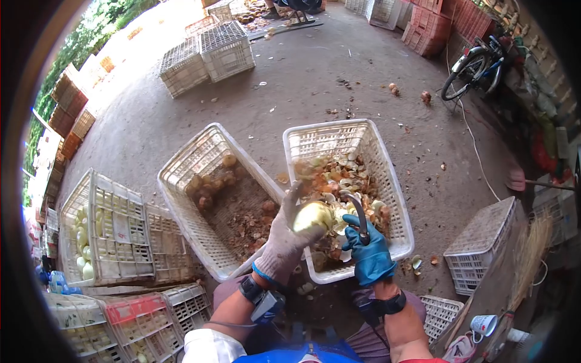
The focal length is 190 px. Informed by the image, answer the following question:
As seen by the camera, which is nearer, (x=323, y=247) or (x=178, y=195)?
(x=323, y=247)

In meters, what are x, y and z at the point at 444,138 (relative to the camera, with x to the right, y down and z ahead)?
(0.985, -0.350, 1.031)

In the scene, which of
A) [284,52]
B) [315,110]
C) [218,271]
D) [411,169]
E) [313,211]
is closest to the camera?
[313,211]

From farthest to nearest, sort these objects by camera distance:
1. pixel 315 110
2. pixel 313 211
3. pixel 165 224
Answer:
pixel 315 110, pixel 165 224, pixel 313 211

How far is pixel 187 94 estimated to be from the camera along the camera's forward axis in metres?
1.038

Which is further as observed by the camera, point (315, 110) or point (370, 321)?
point (315, 110)

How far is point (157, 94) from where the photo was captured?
1049mm

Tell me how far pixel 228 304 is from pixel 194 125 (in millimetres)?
1105

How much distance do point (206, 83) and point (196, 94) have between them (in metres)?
0.126

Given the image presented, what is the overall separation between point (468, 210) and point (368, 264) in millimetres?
1077

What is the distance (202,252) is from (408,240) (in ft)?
2.244

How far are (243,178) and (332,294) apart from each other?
0.685 metres

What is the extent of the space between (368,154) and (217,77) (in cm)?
115.1

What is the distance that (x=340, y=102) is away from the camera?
3.418ft

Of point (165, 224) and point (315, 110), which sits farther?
point (315, 110)

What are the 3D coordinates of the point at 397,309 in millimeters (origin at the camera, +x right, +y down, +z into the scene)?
(171, 231, 266)

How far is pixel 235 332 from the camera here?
24.4 centimetres

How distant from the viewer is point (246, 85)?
1088 mm

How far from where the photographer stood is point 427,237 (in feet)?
2.636

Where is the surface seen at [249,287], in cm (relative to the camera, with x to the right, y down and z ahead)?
(-9.8, 17.2, 27.4)

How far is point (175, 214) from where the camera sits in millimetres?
536

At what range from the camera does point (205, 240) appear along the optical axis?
616 mm

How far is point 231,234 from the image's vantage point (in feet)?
2.552
